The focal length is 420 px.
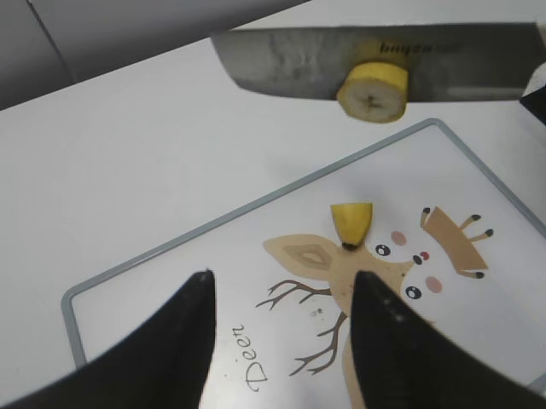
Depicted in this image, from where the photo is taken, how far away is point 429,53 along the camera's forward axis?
0.733ft

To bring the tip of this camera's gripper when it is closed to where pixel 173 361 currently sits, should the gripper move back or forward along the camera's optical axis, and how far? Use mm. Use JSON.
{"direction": "back", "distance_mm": 41}

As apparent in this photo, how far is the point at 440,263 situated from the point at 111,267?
0.260 meters

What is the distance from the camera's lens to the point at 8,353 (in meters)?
0.308

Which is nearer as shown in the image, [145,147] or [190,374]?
[190,374]

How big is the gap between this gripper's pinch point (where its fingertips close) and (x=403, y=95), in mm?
157

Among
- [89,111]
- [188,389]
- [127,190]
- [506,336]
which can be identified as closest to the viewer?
[188,389]

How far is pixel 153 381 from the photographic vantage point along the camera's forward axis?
0.224 ft

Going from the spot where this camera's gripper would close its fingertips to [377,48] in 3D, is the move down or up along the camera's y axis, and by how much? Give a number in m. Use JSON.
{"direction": "up", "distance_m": 0.112}

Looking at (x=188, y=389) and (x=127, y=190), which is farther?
(x=127, y=190)

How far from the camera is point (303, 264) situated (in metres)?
0.331

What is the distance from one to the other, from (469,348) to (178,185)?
10.38 inches

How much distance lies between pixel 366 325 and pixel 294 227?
246 millimetres

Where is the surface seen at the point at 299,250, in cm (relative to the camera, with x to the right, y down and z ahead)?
(2.1, 4.9, 33.7)

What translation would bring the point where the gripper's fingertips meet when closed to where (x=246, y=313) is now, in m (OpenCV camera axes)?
(-0.023, 0.057, 0.192)

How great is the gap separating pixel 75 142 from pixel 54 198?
6.2cm

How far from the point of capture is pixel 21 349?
0.308 metres

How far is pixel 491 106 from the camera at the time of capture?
16.25 inches

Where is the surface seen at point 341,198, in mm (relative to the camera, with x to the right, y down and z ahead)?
(59, 7, 361)

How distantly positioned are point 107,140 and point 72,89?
0.280 ft

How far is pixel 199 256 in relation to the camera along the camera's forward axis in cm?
33.8

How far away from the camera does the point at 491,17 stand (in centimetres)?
48.1

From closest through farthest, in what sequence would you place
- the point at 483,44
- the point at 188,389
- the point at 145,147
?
the point at 188,389 < the point at 483,44 < the point at 145,147

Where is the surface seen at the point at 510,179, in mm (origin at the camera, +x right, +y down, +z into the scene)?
(206, -10, 368)

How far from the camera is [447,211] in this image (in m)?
0.352

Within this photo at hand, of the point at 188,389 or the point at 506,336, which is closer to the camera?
the point at 188,389

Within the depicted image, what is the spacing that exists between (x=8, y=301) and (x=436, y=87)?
0.342 m
